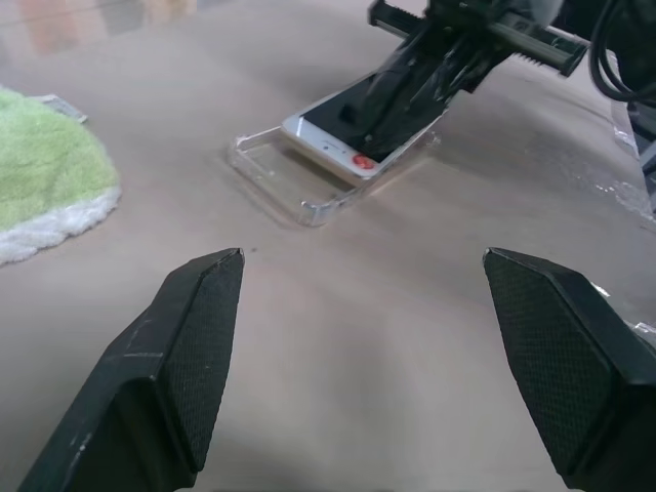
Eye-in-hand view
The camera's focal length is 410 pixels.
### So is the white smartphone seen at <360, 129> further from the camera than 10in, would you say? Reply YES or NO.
NO.

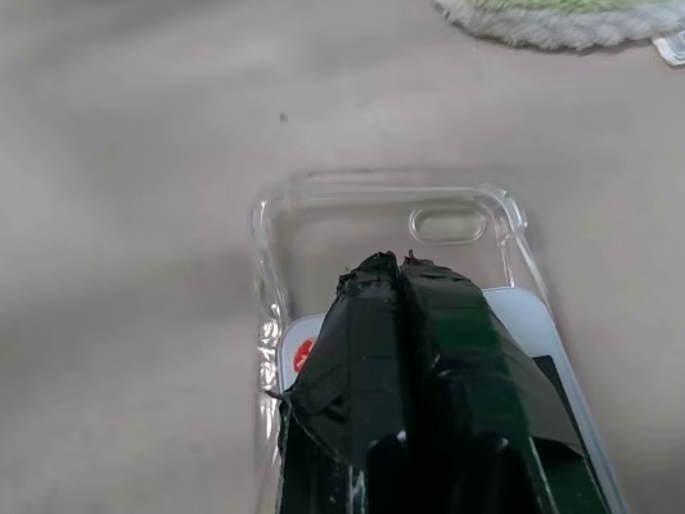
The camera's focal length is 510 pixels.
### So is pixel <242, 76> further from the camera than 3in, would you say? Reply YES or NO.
YES.

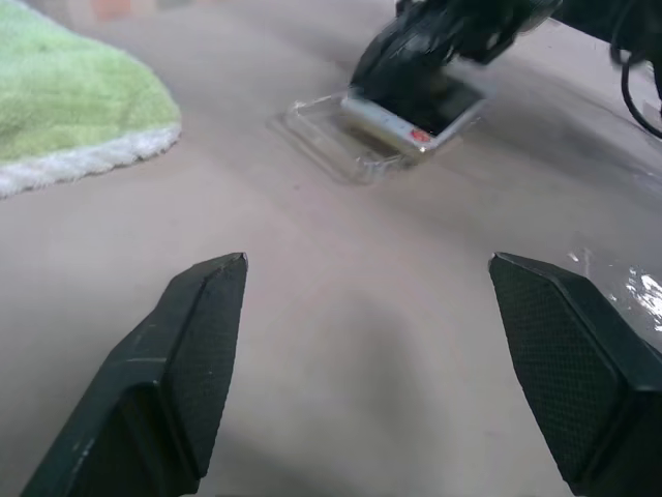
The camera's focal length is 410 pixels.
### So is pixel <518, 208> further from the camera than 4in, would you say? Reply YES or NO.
YES.

